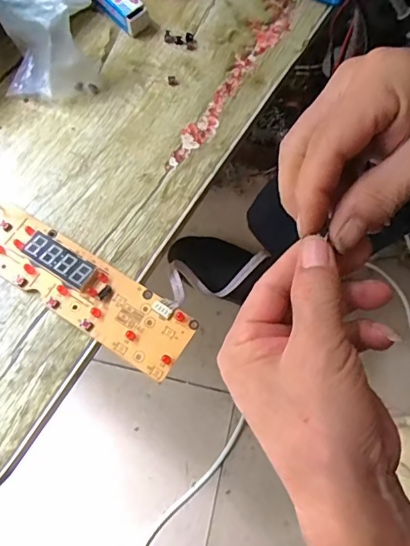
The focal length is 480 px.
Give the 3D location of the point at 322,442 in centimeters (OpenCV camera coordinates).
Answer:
(5.3, 7.6, 21.5)

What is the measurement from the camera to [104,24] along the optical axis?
0.40 metres

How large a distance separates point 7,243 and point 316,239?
0.21m

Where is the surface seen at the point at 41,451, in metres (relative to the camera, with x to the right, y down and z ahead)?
(-0.251, 0.274, 0.731)

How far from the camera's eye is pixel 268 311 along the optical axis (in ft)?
0.84

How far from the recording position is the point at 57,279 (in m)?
0.32

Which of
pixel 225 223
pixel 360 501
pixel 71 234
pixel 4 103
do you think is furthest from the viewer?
pixel 225 223

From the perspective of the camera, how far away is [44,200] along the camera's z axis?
1.133 feet

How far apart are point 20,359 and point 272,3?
0.36 metres

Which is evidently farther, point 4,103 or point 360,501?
point 4,103

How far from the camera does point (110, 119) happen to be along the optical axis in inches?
14.59

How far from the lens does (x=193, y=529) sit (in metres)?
0.70

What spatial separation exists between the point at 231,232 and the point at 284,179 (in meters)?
0.59

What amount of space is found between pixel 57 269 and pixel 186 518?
53.7cm

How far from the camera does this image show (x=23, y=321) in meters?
0.32

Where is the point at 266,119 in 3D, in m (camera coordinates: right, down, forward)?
(0.108, -0.270, 0.832)

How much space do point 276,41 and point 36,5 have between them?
0.641 ft

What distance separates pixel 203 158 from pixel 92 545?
60.7 centimetres

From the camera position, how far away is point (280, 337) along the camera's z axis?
0.25m

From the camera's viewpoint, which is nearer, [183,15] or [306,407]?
[306,407]

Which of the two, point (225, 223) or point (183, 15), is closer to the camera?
point (183, 15)

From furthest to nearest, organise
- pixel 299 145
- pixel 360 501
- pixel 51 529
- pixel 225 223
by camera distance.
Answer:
pixel 225 223
pixel 51 529
pixel 299 145
pixel 360 501

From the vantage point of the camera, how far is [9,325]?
12.42 inches
